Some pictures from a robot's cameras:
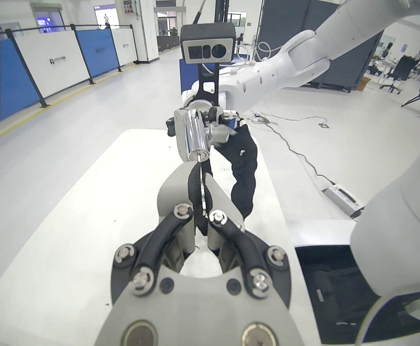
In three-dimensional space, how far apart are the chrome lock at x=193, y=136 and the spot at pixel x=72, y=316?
approx. 35.3 cm
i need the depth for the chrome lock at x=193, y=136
approx. 16.0 cm
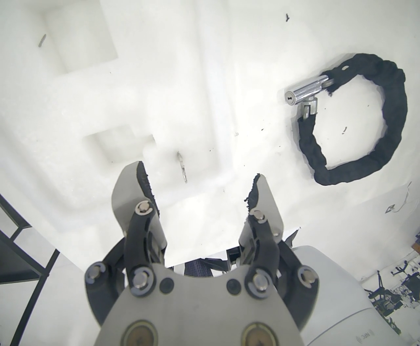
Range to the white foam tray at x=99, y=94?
approx. 12.2 cm
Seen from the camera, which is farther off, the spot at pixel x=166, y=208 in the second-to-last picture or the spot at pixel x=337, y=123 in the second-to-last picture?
the spot at pixel x=337, y=123 in the second-to-last picture
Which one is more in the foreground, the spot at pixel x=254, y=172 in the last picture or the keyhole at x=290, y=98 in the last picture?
the keyhole at x=290, y=98 in the last picture
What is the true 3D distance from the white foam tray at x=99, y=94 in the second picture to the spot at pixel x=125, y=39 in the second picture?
approx. 4.6 cm
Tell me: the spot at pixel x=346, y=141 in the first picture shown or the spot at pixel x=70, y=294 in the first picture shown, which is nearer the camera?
the spot at pixel x=70, y=294 in the first picture shown
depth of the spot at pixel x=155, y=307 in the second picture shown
approx. 5.2 cm
